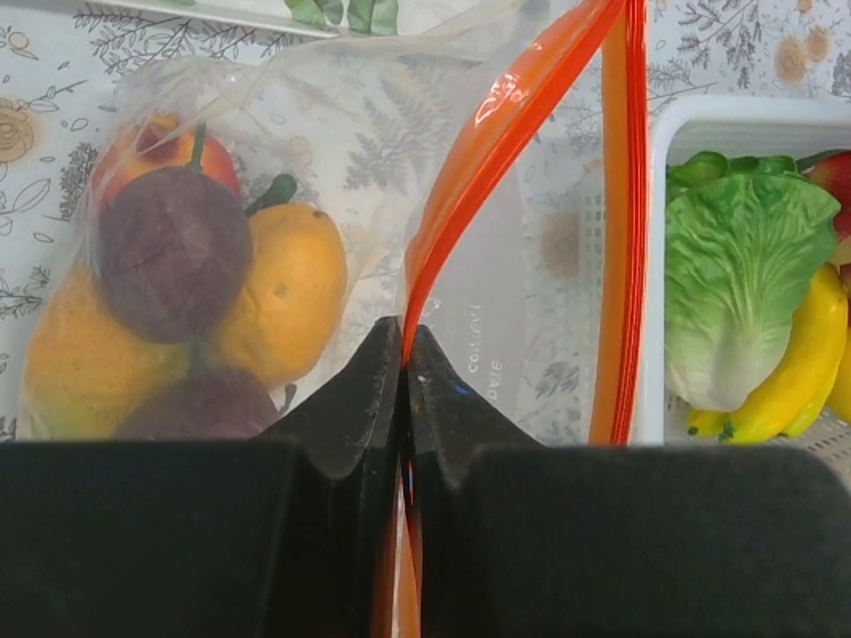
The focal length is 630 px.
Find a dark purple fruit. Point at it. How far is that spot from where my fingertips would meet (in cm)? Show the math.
Where the fingertips would meet: at (404, 336), depth: about 14.9 cm
Dark purple fruit: at (175, 253), depth: about 24.6 cm
Forward = object depth - fingertip depth = 24.6 - 14.9 = 9.7 cm
Right of the fingertips: about -9.1 cm
Down from the fingertips: about -2.1 cm
Distance = sqrt(forward^2 + right^2 + down^2) = sqrt(9.7^2 + (-9.1)^2 + (-2.1)^2) = 13.5 cm
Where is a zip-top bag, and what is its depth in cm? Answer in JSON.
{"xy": [376, 128], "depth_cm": 36.7}
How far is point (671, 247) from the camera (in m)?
0.367
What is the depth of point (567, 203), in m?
0.429
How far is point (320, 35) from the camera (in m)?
0.342
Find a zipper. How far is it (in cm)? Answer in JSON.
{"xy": [527, 111], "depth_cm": 12.6}
